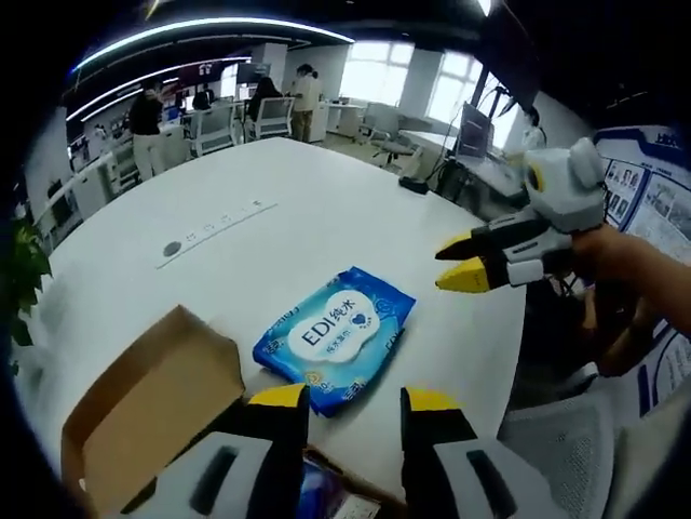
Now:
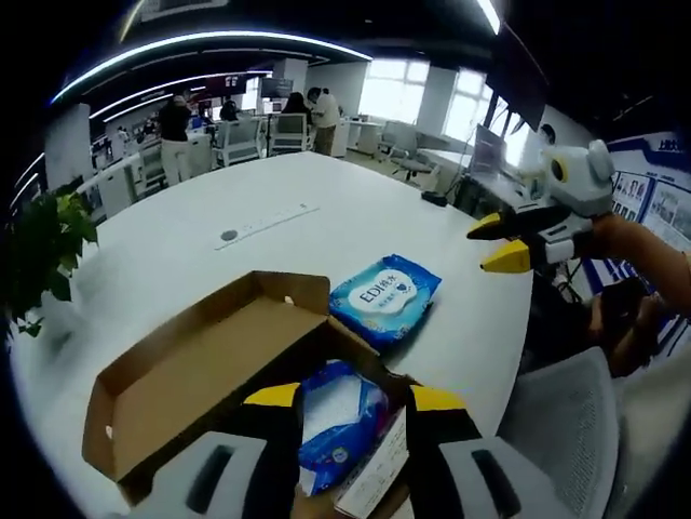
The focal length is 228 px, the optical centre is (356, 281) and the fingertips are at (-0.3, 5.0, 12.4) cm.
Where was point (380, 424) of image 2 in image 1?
[324, 505]
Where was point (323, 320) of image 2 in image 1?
[237, 397]
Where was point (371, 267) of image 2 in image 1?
[322, 291]
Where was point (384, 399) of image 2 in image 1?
[327, 484]
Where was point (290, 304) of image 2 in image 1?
[212, 360]
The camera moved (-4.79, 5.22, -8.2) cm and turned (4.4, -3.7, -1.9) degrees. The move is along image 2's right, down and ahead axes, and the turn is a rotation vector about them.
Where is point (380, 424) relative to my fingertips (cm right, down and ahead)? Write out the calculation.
Match in image 1: (324, 505)
Lens distortion: too large to triangulate
Depth by eye ~ 18.0 cm
Right of the camera ~ 2.3 cm
Down from the camera ~ 13.2 cm
From the fingertips = (right, down, depth) - fingertips = (2.3, 13.2, 18.0) - (-0.3, 5.0, 12.4) = (2.6, 8.2, 5.6) cm
Between the fingers? no
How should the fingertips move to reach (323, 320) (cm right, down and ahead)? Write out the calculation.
Match in image 1: (237, 397)
Lens distortion: too large to triangulate
Depth by eye ~ 21.2 cm
Right of the camera = (x - centre x) * depth / focal length = (323 - 356) * 21.2 / 228 = -3.1 cm
Down from the camera = (y - centre y) * depth / focal length = (320 - 281) * 21.2 / 228 = 3.6 cm
From the fingertips = (right, down, depth) - fingertips = (-3.1, 3.6, 21.2) - (-0.3, 5.0, 12.4) = (-2.8, -1.4, 8.8) cm
Between the fingers? no
